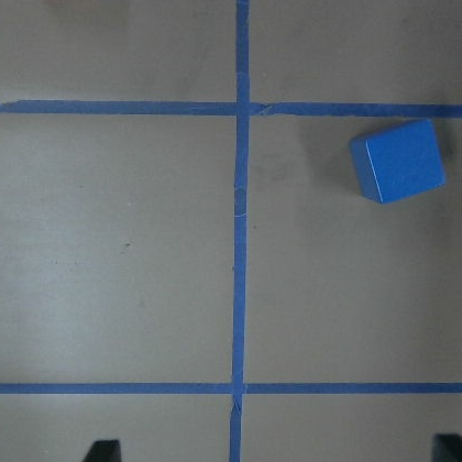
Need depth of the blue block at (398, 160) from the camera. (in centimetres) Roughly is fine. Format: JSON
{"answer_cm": 36}
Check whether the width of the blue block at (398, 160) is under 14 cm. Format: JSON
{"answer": true}
